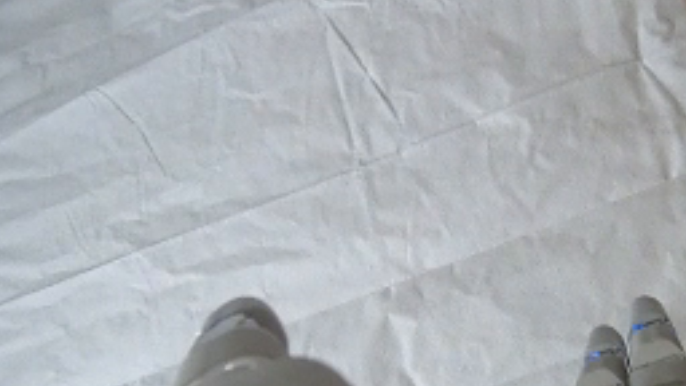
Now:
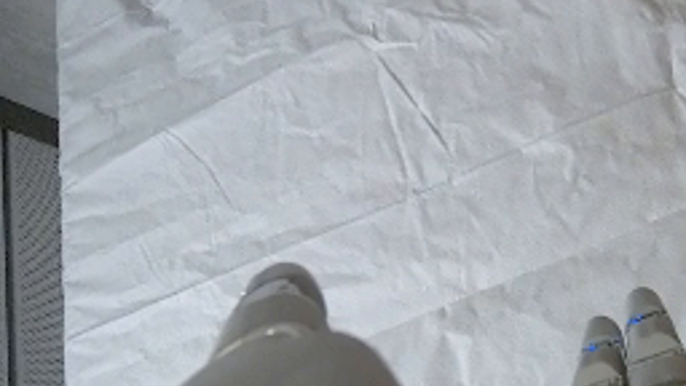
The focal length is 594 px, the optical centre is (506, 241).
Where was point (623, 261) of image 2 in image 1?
[579, 243]
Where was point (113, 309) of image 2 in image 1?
[33, 280]
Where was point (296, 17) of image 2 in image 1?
out of view
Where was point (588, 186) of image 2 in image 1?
[545, 162]
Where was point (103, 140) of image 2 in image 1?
[28, 98]
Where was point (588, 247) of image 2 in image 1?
[543, 228]
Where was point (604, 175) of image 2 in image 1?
[562, 151]
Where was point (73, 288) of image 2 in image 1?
out of view
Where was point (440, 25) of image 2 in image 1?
out of view
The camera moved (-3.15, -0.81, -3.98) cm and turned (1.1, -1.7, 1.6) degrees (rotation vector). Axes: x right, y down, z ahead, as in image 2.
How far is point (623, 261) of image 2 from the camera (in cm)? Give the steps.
Same point in image 1: (579, 243)
Lens distortion: small
With the camera's turn undone = (579, 243) rotated by (-1.1, 1.7, -1.6) degrees = (597, 252)
Disparity in x = 597 - 623 = -26 px
Pixels from centre = 597 - 506 = 91 px
Depth = (focal length × move right - pixels from centre × move ahead) / disparity = (594 × (-3.15) - 91 × (-3.98)) / (-26) = (-1871.1 - (-362.18)) / (-26) = -1508.92 / (-26) = 58.0 cm
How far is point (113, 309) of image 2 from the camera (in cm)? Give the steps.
Same point in image 1: (33, 280)
Lens distortion: small
With the camera's turn undone = (33, 280) rotated by (-1.1, 1.7, -1.6) degrees = (62, 303)
Disparity in x = 62 - 113 = -51 px
Pixels from centre = 62 - 506 = -444 px
Depth = (focal length × move right - pixels from centre × move ahead) / disparity = (594 × (-3.15) - (-444) × (-3.98)) / (-51) = (-1871.1 - 1767.12) / (-51) = -3638.22 / (-51) = 71.3 cm
